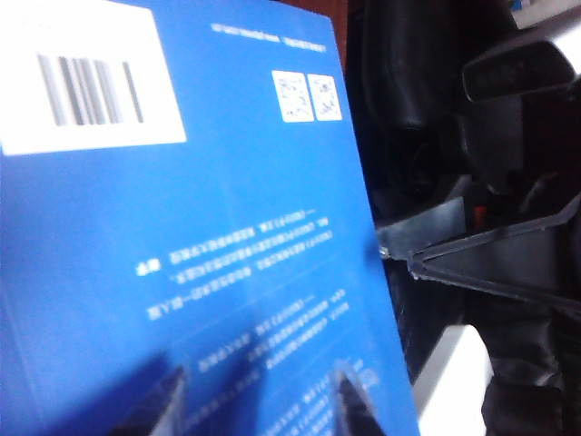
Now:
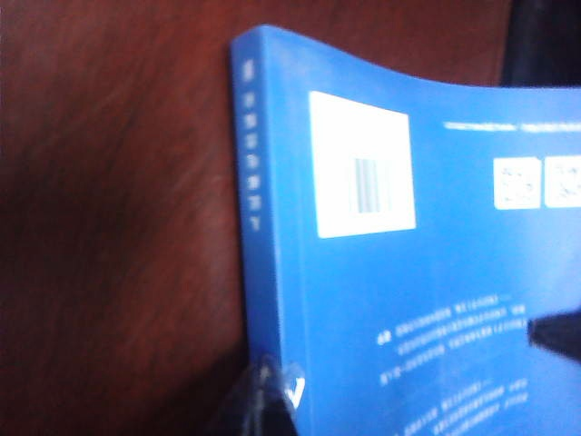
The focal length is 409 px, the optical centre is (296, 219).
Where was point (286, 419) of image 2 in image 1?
on the gripper
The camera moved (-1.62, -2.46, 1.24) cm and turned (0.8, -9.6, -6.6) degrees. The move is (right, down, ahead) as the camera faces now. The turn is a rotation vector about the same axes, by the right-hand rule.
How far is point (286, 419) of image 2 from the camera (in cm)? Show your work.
In image 1: it moves with the camera, so can't triangulate
Depth by eye ≈ 9.2 cm
